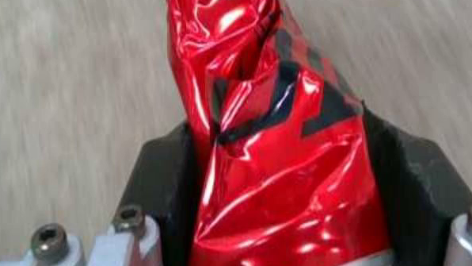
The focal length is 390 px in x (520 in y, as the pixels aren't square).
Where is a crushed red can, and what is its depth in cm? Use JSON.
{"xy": [291, 230], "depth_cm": 9.1}
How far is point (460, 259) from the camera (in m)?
0.080
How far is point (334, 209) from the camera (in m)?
0.093
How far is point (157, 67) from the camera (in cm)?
17.6
